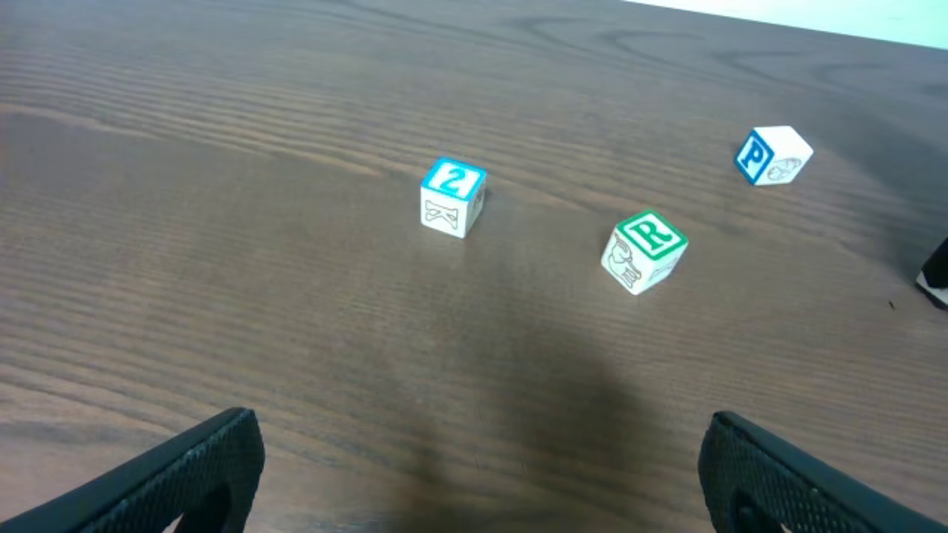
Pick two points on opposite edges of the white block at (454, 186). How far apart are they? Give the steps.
True size: about 4.0 cm
Opposite edges: (440, 229), (462, 163)
Size in the image = sqrt((462 - 440)^2 + (229 - 163)^2) = 70 px
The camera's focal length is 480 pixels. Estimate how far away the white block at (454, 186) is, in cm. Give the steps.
Depth = focal length * true size / size in the image = 480 * 4.0 / 70 = 27.4 cm
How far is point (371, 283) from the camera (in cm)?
25.8
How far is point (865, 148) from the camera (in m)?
0.378
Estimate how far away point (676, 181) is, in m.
0.334
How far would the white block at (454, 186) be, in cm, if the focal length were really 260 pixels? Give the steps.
Depth = focal length * true size / size in the image = 260 * 4.0 / 70 = 14.9 cm
